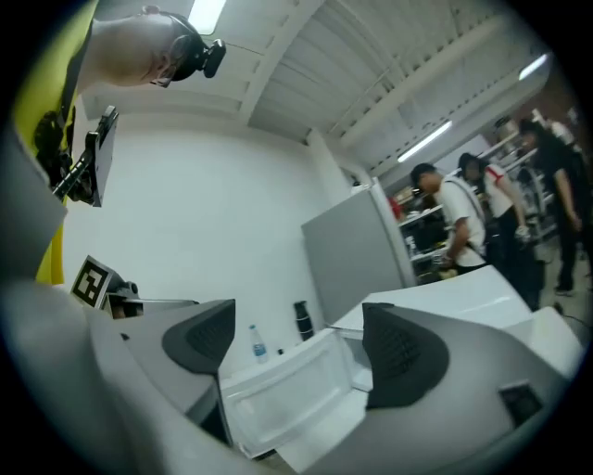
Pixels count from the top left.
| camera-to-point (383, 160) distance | 9.2 feet. |
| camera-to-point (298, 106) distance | 4.4 feet. |
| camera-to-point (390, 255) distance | 1.9 feet. |
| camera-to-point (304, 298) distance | 3.0 feet. |
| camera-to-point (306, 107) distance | 4.5 feet. |
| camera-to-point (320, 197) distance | 4.7 feet. |
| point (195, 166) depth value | 2.6 feet. |
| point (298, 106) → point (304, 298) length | 6.7 feet. |
